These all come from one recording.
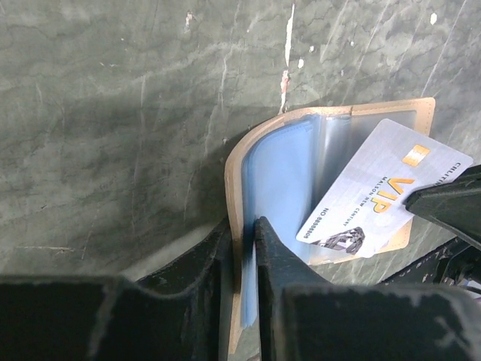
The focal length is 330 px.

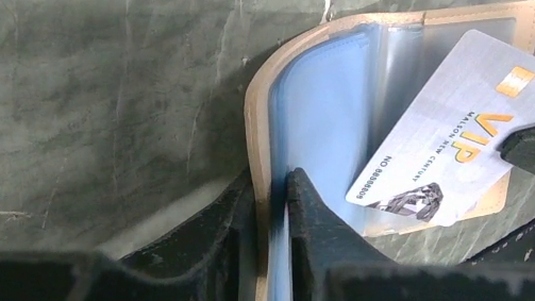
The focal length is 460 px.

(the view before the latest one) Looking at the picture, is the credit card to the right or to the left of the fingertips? Right
